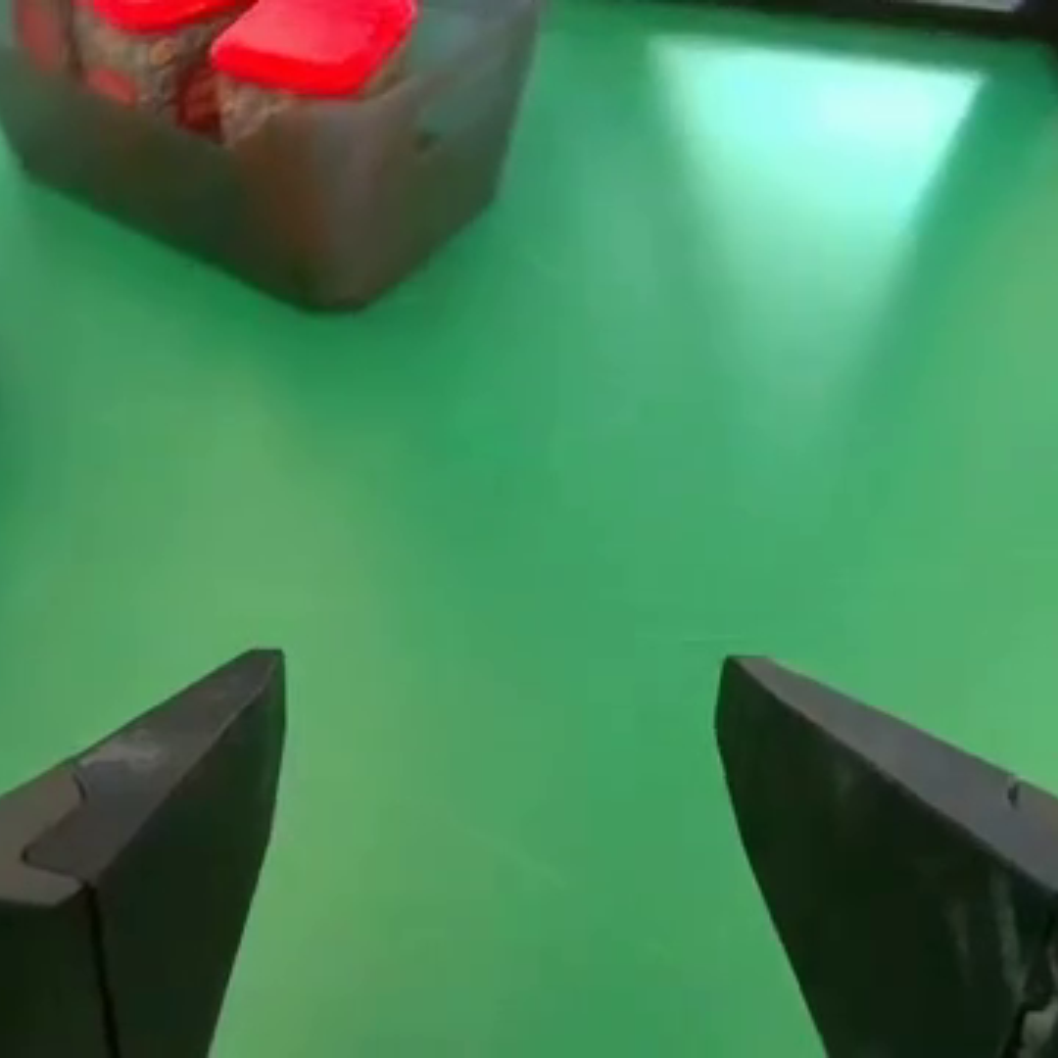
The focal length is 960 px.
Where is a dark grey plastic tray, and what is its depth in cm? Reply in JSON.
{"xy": [324, 207], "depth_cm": 29.8}
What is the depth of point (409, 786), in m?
0.235
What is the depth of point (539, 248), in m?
0.366
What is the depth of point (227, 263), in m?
0.342
